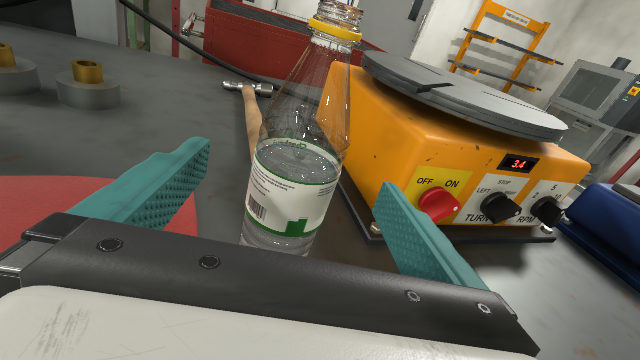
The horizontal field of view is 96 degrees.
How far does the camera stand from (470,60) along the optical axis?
4.270m

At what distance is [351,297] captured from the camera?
2.63 inches

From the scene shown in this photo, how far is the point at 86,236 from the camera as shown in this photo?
62 millimetres

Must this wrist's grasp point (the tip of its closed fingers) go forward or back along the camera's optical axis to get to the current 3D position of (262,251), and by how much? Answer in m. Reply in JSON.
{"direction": "back", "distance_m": 0.112}

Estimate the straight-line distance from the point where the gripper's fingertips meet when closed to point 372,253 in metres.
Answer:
0.170

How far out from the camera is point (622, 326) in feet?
1.090

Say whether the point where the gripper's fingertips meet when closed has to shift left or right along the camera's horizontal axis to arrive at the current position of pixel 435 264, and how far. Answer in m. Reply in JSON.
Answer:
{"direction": "right", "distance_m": 0.061}

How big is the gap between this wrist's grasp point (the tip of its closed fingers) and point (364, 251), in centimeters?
16.5

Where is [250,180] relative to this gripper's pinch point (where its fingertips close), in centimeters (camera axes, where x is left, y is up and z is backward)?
(3.6, -0.1, -2.4)

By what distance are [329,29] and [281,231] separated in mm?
133

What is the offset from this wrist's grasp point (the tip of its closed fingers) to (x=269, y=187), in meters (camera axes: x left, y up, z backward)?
(0.019, -0.006, -0.007)

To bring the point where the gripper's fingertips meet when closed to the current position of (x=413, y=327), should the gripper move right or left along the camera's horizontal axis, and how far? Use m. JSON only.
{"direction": "right", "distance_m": 0.036}

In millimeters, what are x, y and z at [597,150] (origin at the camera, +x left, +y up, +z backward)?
(-3477, 370, -3603)

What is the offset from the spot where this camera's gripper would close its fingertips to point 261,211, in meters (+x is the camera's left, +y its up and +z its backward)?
(0.027, -0.023, -0.019)

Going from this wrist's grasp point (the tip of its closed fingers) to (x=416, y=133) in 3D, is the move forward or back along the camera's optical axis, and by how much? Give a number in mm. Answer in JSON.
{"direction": "forward", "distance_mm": 107}

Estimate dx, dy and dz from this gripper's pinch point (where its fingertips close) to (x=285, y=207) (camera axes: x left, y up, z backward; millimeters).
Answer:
(9, -20, -11)

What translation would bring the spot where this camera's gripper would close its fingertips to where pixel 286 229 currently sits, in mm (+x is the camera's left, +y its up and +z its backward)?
(9, -37, -21)

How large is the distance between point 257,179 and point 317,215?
0.167 ft

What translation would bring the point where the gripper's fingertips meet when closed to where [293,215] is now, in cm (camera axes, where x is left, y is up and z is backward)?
(0.4, -2.6, -1.5)

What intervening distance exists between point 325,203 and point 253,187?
5.3cm
